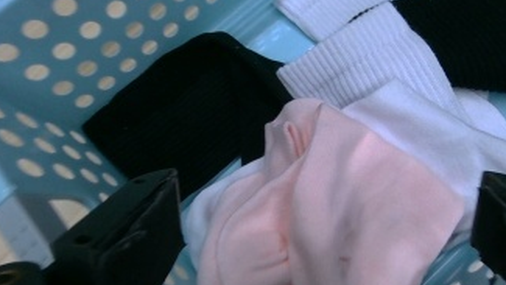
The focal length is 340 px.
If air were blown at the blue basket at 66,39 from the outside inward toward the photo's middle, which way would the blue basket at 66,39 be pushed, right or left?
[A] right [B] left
[A] right
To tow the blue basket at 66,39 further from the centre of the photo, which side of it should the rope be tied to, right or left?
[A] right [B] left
[B] left
